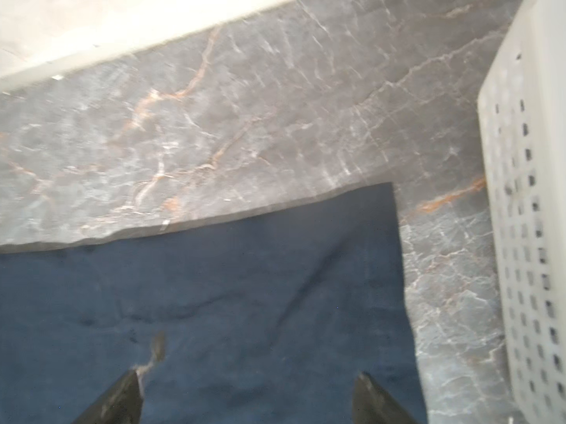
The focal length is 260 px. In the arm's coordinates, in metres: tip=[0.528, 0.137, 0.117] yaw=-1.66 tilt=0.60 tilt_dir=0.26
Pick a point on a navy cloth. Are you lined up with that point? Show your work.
Navy cloth: pixel (273, 296)
Going straight down, the gripper lands at: (279, 319)
Offset right in the image ≈ -0.004 m
Offset up in the image ≈ 0.016 m
Image right, in the arm's axes = (cos(yaw), sin(yaw)) = (cos(-1.66), sin(-1.66)) = (-0.089, -0.996)
Image up, in the arm's axes = (-sin(yaw), cos(yaw)) = (0.996, -0.089)
Move = offset right × image right + offset up × image up = -0.004 × (-0.089, -0.996) + 0.016 × (0.996, -0.089) = (0.016, 0.003) m
Goal = tip + move = (0.528, 0.137) + (0.016, 0.003) = (0.544, 0.140) m
Length of the move = √(0.016² + 0.003²) = 0.016 m
Lined up (within 0.02 m)? 0.016 < 0.02, so yes
